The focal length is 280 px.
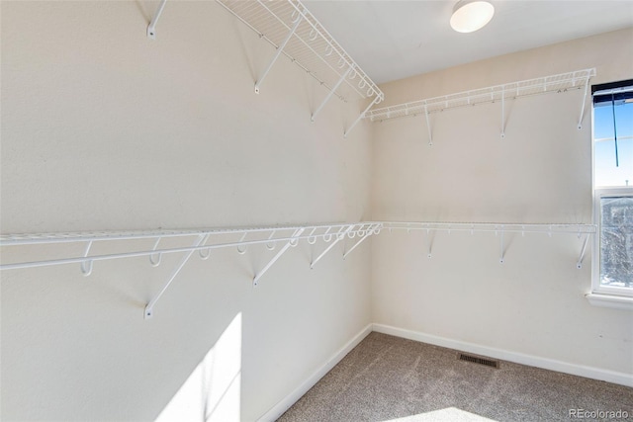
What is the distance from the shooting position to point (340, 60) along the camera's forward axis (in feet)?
6.34

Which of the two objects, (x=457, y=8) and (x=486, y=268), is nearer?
(x=457, y=8)

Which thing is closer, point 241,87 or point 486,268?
point 241,87

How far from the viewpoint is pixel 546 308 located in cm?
208

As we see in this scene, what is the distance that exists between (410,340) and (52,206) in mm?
2630

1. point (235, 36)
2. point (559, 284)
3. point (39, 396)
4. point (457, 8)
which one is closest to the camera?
point (39, 396)

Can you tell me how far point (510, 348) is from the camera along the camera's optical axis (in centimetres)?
219

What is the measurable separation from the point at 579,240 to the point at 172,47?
8.89ft

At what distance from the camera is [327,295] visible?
2.05 metres

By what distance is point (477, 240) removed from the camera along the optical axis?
2316mm

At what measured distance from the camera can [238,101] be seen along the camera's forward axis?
135 cm

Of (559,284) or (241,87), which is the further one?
(559,284)

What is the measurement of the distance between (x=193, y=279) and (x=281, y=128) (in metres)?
0.93

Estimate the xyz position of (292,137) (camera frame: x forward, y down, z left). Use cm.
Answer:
(170, -44, 15)

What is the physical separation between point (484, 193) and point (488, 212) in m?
0.16

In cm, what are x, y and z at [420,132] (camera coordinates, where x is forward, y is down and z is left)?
(255, -70, -94)

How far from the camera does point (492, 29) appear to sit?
6.23 feet

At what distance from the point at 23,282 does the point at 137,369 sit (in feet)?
1.46

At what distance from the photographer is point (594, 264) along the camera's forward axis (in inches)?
77.9

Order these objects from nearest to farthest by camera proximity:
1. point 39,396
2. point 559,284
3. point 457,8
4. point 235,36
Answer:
point 39,396
point 235,36
point 457,8
point 559,284

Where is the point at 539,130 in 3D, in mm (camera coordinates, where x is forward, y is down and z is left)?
(2123, -601, -1674)

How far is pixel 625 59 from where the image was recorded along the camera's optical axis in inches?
74.7

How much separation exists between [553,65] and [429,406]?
2.51m
